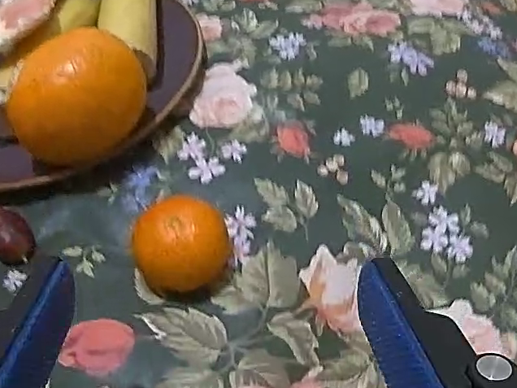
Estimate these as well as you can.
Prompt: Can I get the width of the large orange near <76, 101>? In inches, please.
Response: 2.2in wide.

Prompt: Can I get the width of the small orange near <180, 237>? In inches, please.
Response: 1.4in wide.

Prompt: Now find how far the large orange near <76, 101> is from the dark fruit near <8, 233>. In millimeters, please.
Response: It's about 65mm.

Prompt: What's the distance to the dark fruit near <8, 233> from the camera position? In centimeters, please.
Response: The camera is 20.3cm from the dark fruit near <8, 233>.

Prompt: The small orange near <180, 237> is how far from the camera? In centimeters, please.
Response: Looks like 18.0cm.

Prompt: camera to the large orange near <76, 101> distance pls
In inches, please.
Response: The large orange near <76, 101> sits about 8.0in away.

